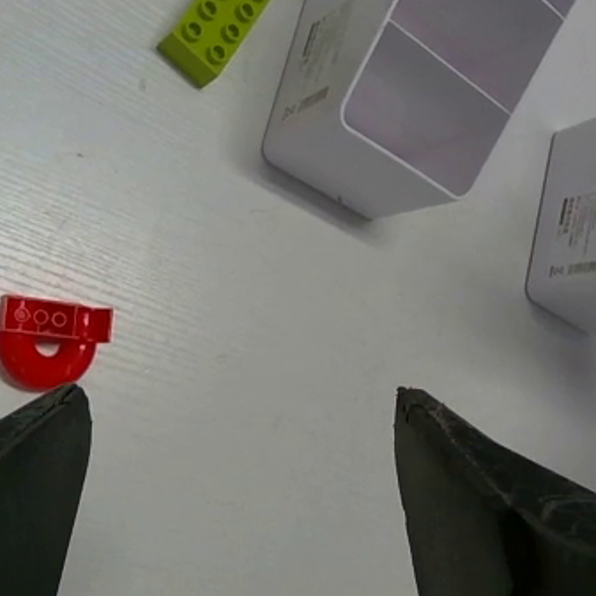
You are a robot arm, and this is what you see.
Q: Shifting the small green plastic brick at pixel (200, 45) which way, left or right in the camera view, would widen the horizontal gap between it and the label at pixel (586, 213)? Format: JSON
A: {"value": "left"}
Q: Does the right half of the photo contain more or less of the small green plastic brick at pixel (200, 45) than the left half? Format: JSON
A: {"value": "less"}
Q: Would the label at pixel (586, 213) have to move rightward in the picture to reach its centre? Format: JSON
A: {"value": "no"}
